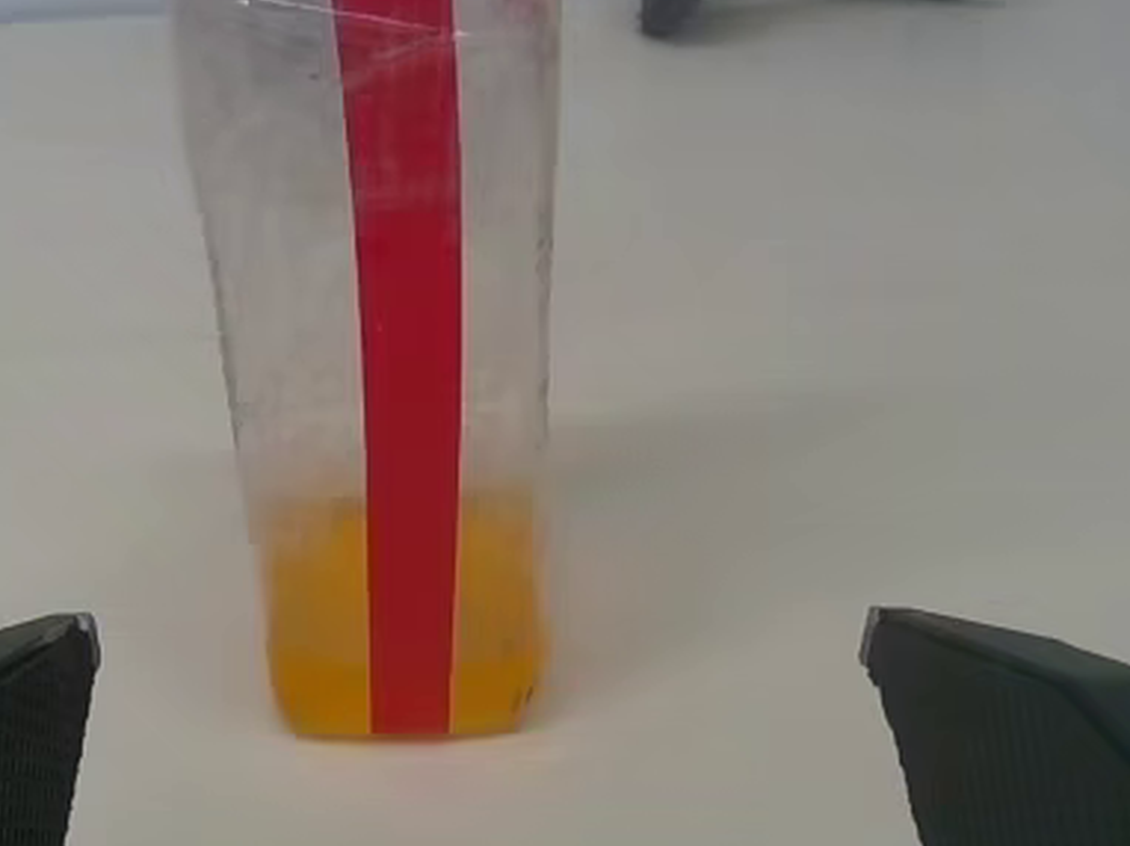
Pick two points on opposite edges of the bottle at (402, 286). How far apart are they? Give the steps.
True size ≈ 4.4 cm
Edge pixels: (214, 286), (548, 286)
Apparent size = 548 − 214 = 334 px
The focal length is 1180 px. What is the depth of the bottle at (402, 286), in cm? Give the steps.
Depth = focal length × true size / apparent size = 1180 × 4.4 / 334 = 15.5 cm
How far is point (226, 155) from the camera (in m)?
0.147
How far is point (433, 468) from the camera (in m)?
0.162
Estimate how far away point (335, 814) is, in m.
0.171
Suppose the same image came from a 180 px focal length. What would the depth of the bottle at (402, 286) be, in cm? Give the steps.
Depth = focal length × true size / apparent size = 180 × 4.4 / 334 = 2.4 cm
